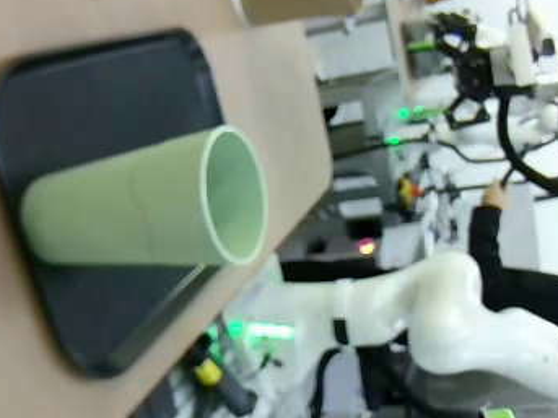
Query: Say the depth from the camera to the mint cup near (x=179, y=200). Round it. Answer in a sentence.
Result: The estimated depth of the mint cup near (x=179, y=200) from the camera is 33 centimetres.
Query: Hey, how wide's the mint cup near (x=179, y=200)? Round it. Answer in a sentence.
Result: From the image, the width of the mint cup near (x=179, y=200) is estimated at 7 centimetres.
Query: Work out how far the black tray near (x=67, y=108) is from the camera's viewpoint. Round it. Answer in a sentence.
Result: The black tray near (x=67, y=108) sits 45 centimetres from the camera.
